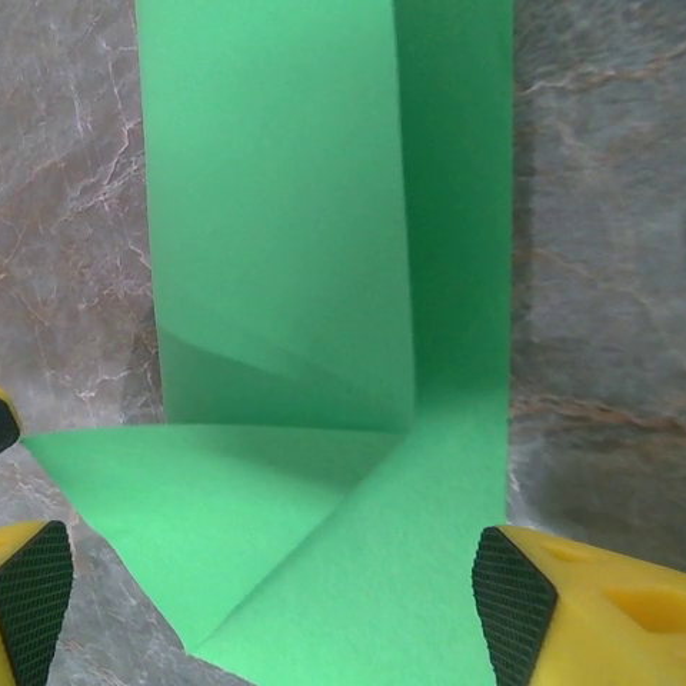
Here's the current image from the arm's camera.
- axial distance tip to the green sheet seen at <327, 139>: 5.6 centimeters
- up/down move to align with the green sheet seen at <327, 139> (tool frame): 5.9 centimeters up
